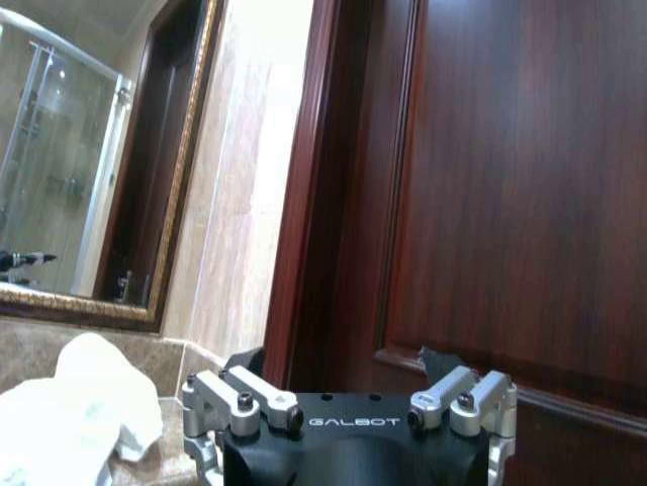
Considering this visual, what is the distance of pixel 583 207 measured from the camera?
1.467ft

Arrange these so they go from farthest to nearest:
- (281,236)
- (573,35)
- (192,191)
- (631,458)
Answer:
(192,191) → (281,236) → (573,35) → (631,458)

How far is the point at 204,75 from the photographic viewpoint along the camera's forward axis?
935mm

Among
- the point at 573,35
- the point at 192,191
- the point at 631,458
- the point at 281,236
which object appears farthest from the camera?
the point at 192,191

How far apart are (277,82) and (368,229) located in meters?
0.44

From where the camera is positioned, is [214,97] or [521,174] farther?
[214,97]

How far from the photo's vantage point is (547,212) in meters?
0.48

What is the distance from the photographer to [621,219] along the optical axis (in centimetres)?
41.7

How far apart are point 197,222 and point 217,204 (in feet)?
0.23

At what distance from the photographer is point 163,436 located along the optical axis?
0.64 m

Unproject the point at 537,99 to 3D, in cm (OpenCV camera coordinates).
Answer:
(32.6, -17.4, 51.4)

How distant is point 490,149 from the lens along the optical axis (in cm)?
55.0

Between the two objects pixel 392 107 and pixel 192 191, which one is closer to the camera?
pixel 392 107

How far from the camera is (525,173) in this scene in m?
0.51

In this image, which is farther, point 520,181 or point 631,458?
point 520,181

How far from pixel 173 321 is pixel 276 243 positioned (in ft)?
1.20

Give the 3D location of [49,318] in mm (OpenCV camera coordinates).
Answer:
(-605, 113, 712)

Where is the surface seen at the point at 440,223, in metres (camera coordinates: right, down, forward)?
(0.199, -0.034, 0.586)

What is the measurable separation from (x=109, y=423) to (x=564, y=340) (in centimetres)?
64.1

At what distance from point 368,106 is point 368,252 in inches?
10.16

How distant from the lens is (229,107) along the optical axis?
3.478ft

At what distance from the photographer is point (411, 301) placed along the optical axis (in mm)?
595

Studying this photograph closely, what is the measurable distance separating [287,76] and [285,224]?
0.36m
